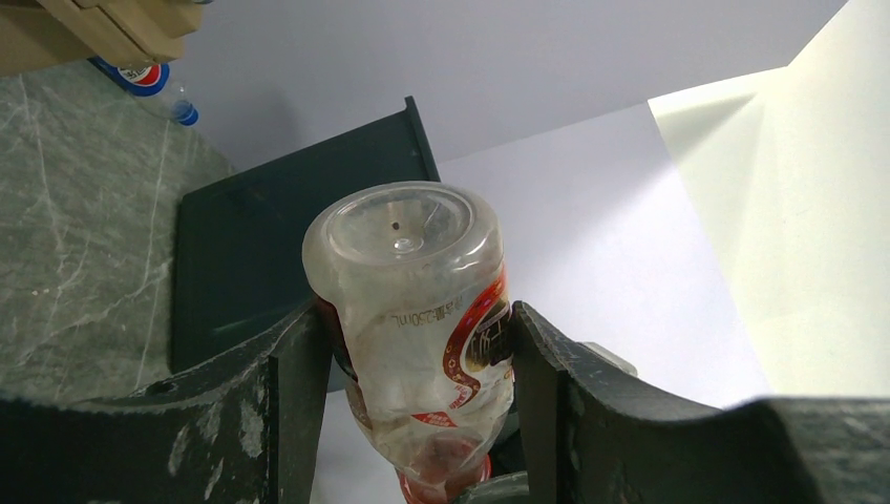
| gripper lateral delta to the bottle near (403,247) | left by 0.6 cm |
